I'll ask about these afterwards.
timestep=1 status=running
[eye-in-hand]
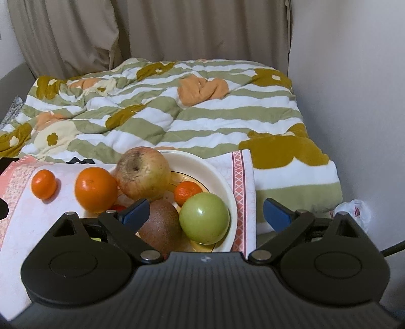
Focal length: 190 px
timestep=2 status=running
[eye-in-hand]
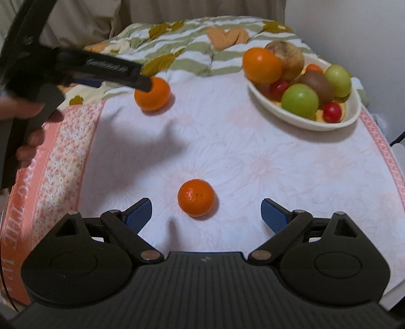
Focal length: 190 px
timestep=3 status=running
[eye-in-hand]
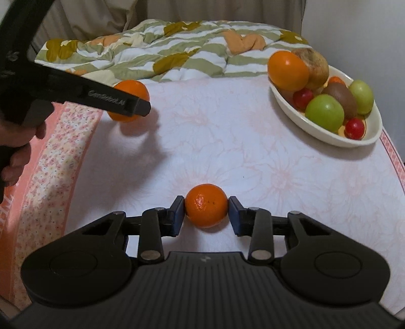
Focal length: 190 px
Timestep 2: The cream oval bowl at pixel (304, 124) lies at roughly 8 inches from the camera.
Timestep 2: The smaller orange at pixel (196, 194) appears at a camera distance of 7 inches.
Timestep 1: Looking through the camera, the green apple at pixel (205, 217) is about 7 inches away.
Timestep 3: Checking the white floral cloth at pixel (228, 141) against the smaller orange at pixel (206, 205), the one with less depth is the smaller orange.
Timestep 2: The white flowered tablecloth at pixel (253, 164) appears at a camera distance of 9 inches.
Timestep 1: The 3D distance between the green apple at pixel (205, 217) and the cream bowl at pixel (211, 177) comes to 3 inches.
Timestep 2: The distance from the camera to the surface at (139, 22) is 41 inches.
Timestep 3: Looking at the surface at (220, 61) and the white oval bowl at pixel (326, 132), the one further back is the surface at (220, 61).
